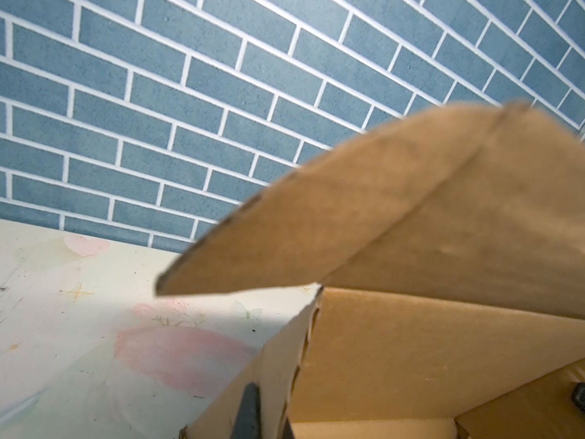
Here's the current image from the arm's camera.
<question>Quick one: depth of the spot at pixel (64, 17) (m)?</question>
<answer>Estimated at 0.293 meters.</answer>
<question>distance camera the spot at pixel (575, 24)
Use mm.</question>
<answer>Roughly 548 millimeters from the viewpoint.</answer>
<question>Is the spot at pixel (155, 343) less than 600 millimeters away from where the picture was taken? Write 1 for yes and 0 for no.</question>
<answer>1</answer>
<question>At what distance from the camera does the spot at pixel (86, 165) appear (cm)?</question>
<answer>35.2 centimeters.</answer>
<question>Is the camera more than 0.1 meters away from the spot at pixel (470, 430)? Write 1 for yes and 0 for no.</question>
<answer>1</answer>
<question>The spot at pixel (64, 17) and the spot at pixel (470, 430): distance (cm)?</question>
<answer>Just about 58.8 centimeters.</answer>
